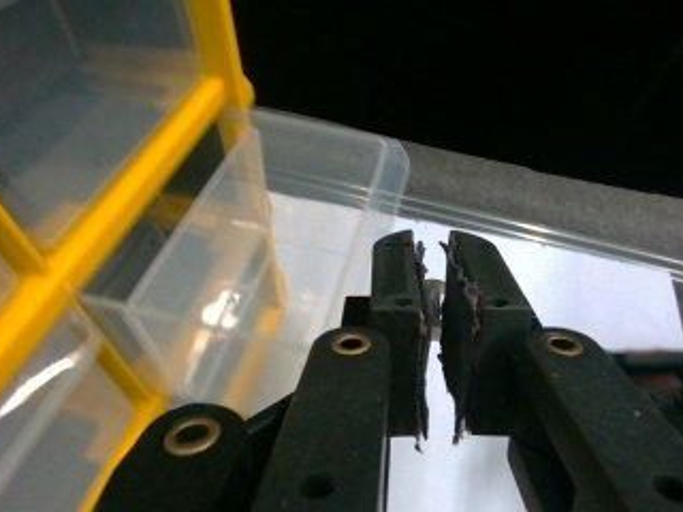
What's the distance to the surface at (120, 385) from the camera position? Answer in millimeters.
203 millimeters
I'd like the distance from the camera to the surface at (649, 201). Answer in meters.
1.34 meters
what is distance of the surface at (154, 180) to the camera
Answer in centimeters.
19 centimeters
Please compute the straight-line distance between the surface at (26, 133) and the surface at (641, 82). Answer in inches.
48 inches
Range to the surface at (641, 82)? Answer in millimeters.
996 millimeters
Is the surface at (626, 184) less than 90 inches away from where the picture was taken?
yes
